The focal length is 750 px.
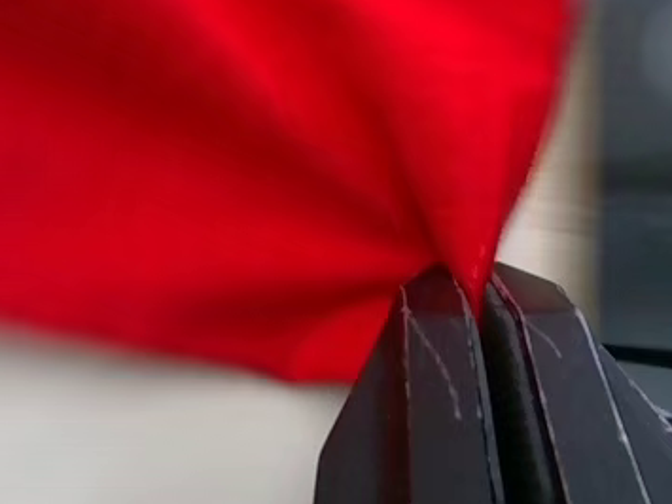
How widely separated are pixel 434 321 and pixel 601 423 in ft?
0.063

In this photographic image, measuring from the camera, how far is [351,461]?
0.213ft

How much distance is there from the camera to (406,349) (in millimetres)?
71

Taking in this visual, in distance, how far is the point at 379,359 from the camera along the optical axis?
0.074 metres

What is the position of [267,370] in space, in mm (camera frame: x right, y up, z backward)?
(-9, -17, -107)

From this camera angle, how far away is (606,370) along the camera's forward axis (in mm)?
68

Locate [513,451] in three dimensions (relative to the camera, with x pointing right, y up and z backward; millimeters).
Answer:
(16, -18, -66)

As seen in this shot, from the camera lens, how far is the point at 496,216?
85mm

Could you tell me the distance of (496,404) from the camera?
0.232 feet

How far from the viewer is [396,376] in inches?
2.74

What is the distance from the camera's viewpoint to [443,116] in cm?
9.2

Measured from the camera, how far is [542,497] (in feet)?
0.197

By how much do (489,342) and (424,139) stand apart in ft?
0.093

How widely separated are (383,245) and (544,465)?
4.3 cm

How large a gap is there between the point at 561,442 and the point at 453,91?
4.9 centimetres

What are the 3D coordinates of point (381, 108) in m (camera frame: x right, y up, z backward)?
(0.006, 0.018, -0.096)
